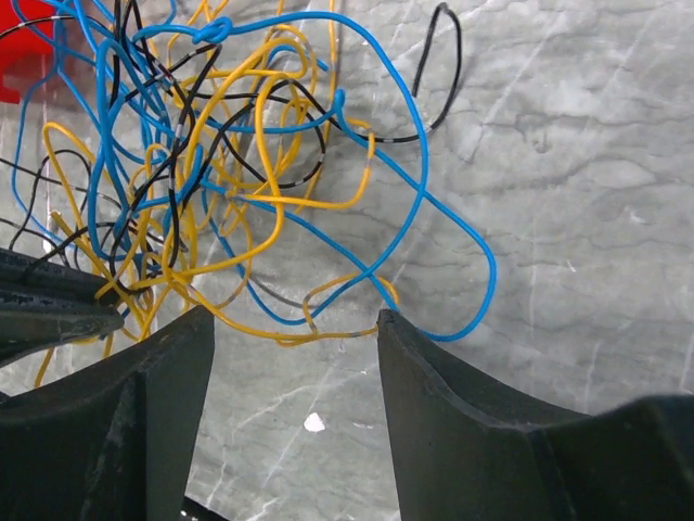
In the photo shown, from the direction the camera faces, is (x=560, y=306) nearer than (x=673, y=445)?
No

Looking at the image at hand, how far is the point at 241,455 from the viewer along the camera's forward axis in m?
0.218

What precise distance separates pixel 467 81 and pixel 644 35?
4.6cm

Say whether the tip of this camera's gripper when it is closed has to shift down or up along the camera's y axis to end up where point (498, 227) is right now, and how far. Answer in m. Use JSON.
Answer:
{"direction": "up", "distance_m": 0.029}

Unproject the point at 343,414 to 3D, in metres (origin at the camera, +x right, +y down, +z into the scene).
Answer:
(-0.002, 0.062, 0.191)

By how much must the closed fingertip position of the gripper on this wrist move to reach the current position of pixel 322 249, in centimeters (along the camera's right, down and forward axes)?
(0.7, -2.2, 3.2)

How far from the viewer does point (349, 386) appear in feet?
0.615

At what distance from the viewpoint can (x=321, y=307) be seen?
0.186m

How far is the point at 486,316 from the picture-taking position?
0.529 feet

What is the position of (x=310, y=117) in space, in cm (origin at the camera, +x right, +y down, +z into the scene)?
(-1.4, -5.2, 17.1)

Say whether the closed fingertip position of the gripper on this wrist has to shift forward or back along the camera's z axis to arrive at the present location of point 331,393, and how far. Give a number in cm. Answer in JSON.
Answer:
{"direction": "forward", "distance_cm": 4.3}

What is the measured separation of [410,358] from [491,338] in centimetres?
7.2

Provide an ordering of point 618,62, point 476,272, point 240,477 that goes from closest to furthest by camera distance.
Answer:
point 618,62, point 476,272, point 240,477

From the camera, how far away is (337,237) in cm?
17.7

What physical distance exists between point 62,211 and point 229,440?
148mm

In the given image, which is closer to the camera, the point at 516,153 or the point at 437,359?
the point at 437,359

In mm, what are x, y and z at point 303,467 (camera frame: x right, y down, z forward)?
(-19, 90, 204)

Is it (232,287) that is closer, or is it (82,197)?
(232,287)

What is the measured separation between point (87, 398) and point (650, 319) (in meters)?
0.148

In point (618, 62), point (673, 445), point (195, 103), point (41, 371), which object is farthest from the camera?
point (41, 371)

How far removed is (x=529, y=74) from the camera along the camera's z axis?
5.63 inches

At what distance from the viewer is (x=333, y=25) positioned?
163 millimetres

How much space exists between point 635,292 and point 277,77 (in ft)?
0.430

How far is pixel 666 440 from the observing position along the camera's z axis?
0.111 feet

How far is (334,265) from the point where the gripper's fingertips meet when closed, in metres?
0.038

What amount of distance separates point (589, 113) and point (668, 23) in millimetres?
27

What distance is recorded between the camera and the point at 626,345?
0.481 feet
